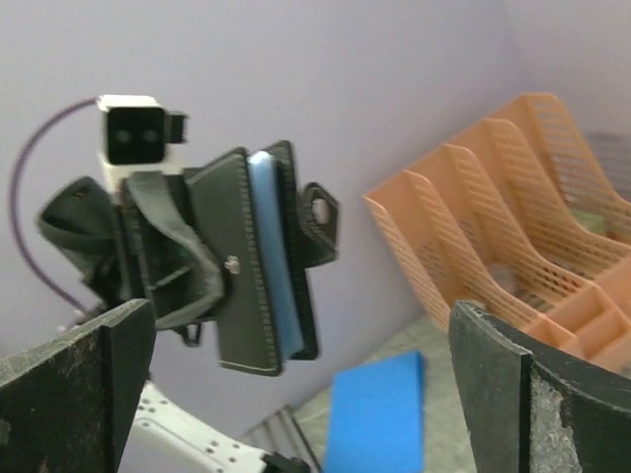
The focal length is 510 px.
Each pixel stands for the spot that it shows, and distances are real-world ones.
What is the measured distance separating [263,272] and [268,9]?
65.7 cm

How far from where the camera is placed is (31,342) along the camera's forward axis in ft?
2.503

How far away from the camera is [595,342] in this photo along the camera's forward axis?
0.646 m

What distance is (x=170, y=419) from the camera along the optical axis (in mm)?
620

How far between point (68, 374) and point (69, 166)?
2.331 feet

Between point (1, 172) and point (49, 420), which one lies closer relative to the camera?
point (49, 420)

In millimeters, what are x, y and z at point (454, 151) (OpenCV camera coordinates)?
(227, -138, 831)

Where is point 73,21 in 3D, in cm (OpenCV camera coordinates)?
(-32.9, -29.1, 69.6)

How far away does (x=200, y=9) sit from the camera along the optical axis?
0.743 meters

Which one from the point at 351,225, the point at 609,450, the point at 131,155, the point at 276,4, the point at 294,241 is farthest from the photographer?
the point at 351,225

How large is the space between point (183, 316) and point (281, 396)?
0.682 metres

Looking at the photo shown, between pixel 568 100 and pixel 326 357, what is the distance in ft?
2.088

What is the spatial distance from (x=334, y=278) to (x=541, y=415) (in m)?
0.818

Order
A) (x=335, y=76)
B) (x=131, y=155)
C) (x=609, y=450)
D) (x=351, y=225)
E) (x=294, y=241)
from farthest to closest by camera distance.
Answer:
(x=351, y=225) > (x=335, y=76) > (x=131, y=155) > (x=294, y=241) > (x=609, y=450)

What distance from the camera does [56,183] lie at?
72.9 centimetres

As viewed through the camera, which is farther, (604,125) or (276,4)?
(604,125)

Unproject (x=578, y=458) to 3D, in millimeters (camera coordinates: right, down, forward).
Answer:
(39, 33, 73)

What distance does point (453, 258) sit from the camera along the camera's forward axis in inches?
33.68

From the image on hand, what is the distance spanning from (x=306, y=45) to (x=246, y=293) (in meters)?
0.655

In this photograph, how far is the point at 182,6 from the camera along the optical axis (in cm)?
73.5

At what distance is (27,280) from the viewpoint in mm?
744

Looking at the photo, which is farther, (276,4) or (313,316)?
(276,4)

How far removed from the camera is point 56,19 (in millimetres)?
688
